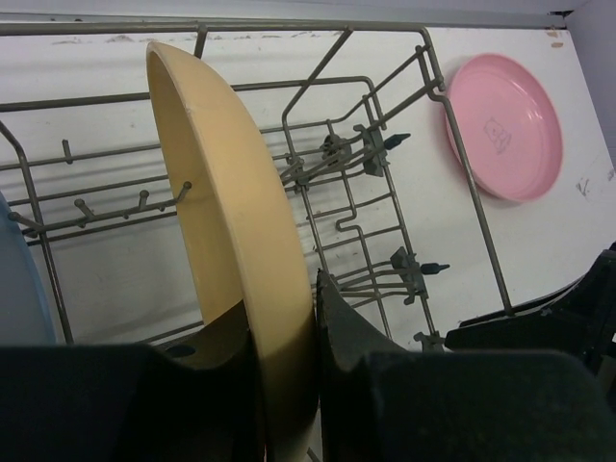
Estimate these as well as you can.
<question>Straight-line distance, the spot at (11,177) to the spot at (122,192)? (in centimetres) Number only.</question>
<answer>7.6</answer>
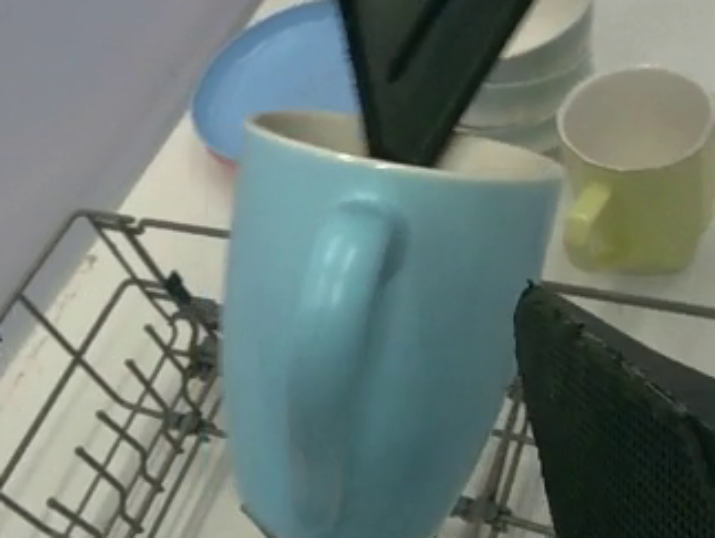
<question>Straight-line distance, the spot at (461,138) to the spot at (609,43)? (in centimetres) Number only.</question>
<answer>49.3</answer>
